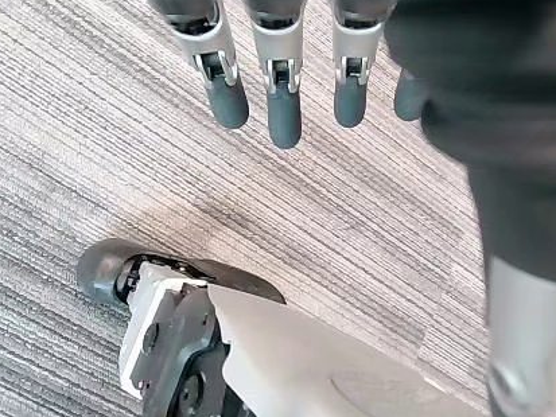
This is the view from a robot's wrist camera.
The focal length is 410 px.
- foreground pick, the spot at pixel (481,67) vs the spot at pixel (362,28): spot at pixel (481,67)
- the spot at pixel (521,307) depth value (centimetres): 6.3
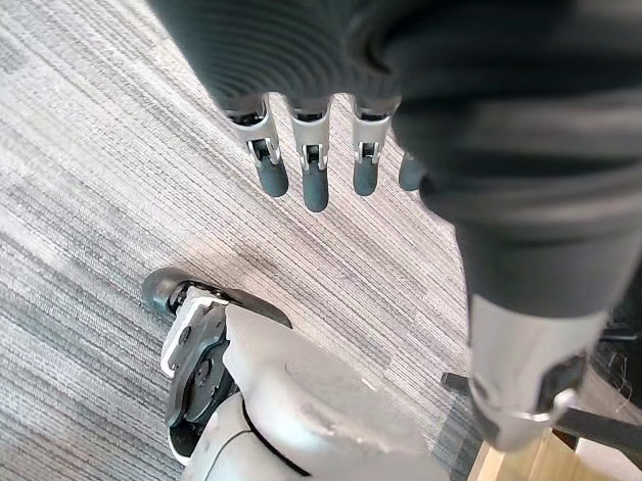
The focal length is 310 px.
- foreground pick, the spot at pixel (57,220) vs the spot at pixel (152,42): spot at pixel (57,220)
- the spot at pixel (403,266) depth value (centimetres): 52.3
